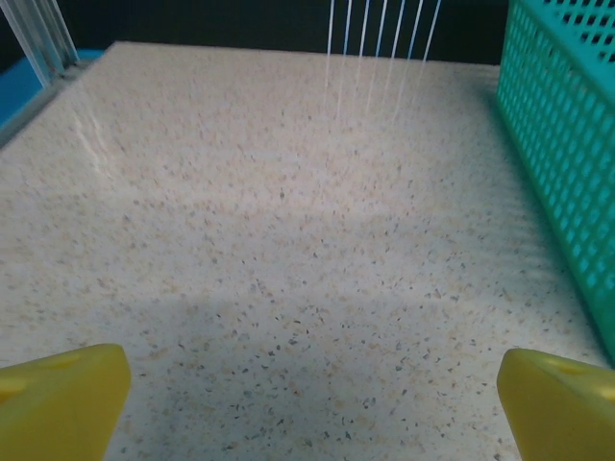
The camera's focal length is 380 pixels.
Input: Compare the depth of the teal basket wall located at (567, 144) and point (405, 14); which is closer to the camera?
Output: The teal basket wall located at (567, 144).
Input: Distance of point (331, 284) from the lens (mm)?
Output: Roughly 212 millimeters.
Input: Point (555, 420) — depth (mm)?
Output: Roughly 73 millimeters.
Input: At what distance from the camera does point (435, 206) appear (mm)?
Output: Roughly 259 millimeters.
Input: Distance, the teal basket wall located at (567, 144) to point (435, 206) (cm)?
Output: Roughly 8.3 centimeters.
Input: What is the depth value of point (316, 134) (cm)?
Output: Roughly 31.5 centimeters.
